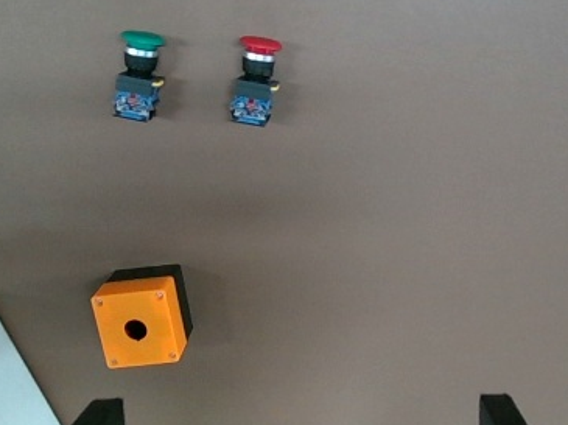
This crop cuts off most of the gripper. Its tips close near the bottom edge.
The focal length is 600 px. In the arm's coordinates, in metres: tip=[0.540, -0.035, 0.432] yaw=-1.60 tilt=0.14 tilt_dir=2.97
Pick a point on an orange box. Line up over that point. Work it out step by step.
Orange box: pixel (140, 319)
Going straight down, the gripper lands at: (336, 133)
Gap right in the image ~ -0.185 m
Gap up in the image ~ -0.166 m
Image right, in the arm's axes = (cos(yaw), sin(yaw)) = (cos(-1.60), sin(-1.60)) = (-0.029, -1.000)
Image up, in the arm's axes = (-sin(yaw), cos(yaw)) = (1.000, -0.029)
Move = gap right * image right + gap up * image up = -0.185 * (-0.029, -1.000) + (-0.166) * (1.000, -0.029) = (-0.161, 0.190) m
Target = tip + move = (0.540, -0.035) + (-0.161, 0.190) = (0.379, 0.155) m
Distance to move = sqrt((-0.161)**2 + 0.190**2) = 0.249 m
Lined up before moving (within 0.02 m)? 0.249 >= 0.02, so no
